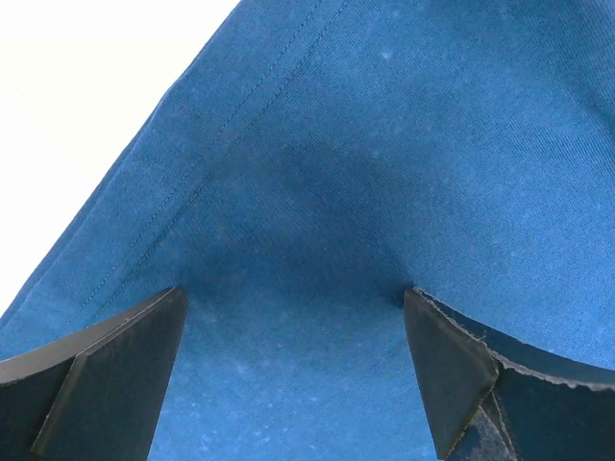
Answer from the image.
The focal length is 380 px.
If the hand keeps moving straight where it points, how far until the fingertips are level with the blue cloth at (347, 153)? 27 mm.
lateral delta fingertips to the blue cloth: 20 mm to the right.
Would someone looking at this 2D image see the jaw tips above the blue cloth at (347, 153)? No.
